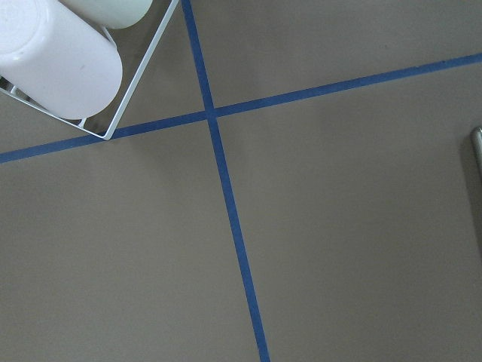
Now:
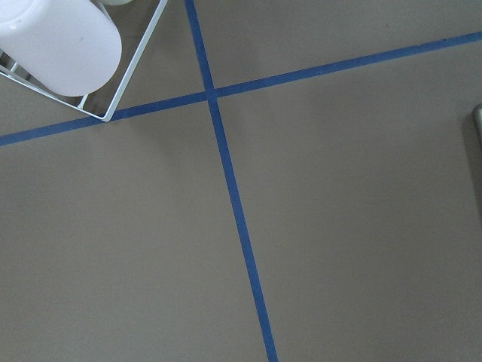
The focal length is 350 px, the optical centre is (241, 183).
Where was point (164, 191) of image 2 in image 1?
[163, 209]
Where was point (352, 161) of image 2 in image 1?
[350, 182]
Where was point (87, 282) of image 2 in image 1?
[85, 299]
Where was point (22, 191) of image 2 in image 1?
[22, 208]
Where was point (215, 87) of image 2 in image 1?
[215, 106]
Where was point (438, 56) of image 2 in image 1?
[437, 77]
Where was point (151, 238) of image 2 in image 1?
[150, 256]
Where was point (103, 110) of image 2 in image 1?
[103, 129]
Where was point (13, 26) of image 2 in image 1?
[16, 57]
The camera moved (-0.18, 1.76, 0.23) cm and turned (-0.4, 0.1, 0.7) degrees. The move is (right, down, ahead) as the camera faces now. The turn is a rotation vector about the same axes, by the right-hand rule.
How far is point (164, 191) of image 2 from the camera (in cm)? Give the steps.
Same point in image 1: (163, 209)
Lens distortion: small
Without the rotation = (163, 209) rotated by (0.4, -0.1, -0.7) degrees = (163, 208)
Parallax in y = 208 − 191 = 17 px
Pixels from centre = 208 − 183 = 25 px
Depth = (focal length × move down − pixels from centre × move ahead) ÷ parallax = (350 × 1.76 − 25 × 0.23) ÷ 17 = (616 − 5.75) ÷ 17 = 610.25 ÷ 17 = 35.9 cm
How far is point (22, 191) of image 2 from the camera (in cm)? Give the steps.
Same point in image 1: (22, 208)
Lens distortion: small
Without the rotation = (22, 208) rotated by (0.4, -0.1, -0.7) degrees = (22, 208)
Parallax in y = 208 − 191 = 17 px
Pixels from centre = 208 − 183 = 25 px
Depth = (focal length × move down − pixels from centre × move ahead) ÷ parallax = (350 × 1.76 − 25 × 0.23) ÷ 17 = (616 − 5.75) ÷ 17 = 610.25 ÷ 17 = 35.9 cm
